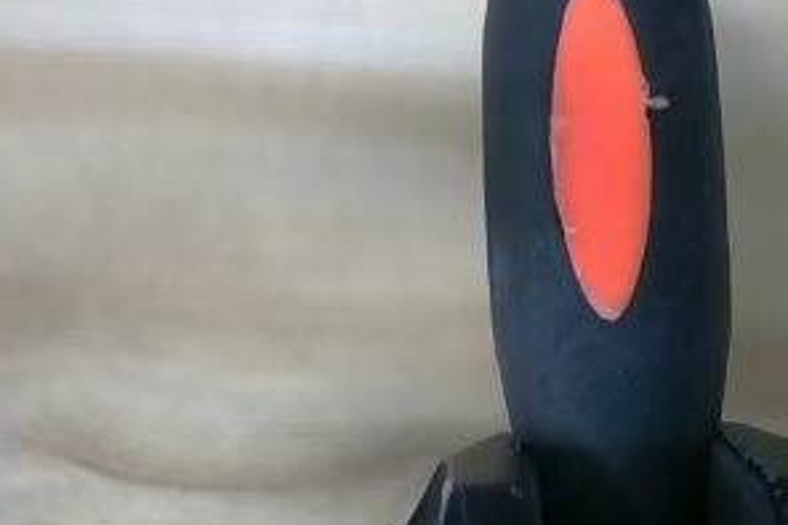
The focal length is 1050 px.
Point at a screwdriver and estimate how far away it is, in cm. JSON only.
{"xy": [605, 198], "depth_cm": 9.3}
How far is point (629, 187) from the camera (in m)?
0.093
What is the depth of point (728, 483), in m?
0.088
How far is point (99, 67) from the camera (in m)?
0.140
